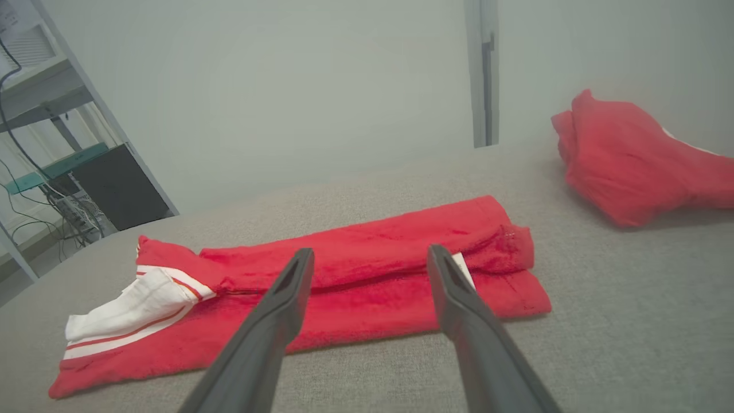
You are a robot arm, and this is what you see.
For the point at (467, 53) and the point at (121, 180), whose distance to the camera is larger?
point at (121, 180)
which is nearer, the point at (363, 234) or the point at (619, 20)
point at (363, 234)
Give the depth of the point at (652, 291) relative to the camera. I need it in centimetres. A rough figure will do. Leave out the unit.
19
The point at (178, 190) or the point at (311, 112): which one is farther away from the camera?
point at (178, 190)
